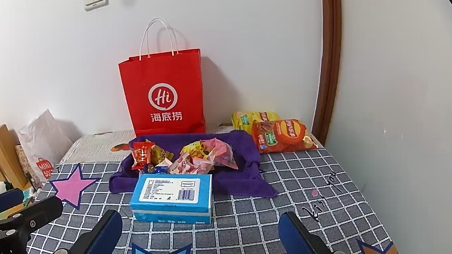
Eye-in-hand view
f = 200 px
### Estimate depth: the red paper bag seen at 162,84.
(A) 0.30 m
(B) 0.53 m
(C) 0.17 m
(B) 0.53 m

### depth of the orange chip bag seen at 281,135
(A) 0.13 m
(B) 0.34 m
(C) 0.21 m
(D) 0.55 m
(D) 0.55 m

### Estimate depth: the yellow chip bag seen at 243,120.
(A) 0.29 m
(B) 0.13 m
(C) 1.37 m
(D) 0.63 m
(D) 0.63 m

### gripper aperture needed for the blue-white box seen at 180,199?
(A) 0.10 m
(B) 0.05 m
(A) 0.10 m

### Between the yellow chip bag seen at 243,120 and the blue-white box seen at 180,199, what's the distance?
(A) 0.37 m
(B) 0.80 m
(A) 0.37 m

